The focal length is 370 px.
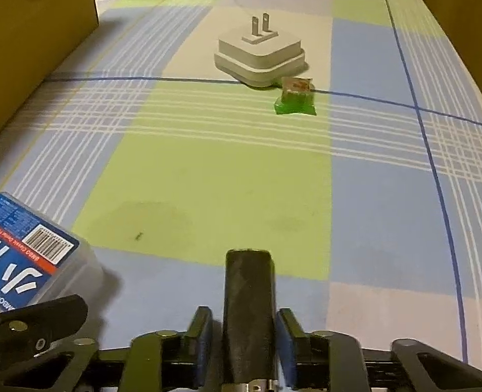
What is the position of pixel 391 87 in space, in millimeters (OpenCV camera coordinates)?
(134, -100, 312)

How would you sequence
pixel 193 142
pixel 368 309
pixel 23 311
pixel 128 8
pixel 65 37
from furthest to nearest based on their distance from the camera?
pixel 128 8, pixel 65 37, pixel 193 142, pixel 368 309, pixel 23 311

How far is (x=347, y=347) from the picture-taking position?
0.085 m

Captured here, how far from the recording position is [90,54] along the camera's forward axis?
1.168 ft

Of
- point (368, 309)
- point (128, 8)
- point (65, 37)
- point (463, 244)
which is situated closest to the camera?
point (368, 309)

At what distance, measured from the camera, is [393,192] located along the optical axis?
0.229 meters

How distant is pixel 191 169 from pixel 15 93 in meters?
0.189

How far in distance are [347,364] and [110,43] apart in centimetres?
39.5

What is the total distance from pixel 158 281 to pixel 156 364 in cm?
11.1

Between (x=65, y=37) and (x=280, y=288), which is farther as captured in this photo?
(x=65, y=37)

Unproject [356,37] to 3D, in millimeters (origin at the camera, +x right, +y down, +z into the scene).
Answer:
(125, -176, 377)

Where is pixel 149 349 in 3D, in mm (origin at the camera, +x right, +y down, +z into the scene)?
(-23, 37, 85)

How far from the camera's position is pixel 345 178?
0.774 feet

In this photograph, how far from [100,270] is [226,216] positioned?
7.7 cm

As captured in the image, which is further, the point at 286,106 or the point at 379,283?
the point at 286,106

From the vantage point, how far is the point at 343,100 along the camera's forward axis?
0.967ft

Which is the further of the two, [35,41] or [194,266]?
[35,41]

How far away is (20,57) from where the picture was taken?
0.914 feet

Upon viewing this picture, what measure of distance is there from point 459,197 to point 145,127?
0.228 metres

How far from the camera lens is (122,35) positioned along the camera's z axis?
38.4cm

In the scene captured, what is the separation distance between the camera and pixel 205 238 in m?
0.205

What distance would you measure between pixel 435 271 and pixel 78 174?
231mm

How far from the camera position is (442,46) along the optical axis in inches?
15.14
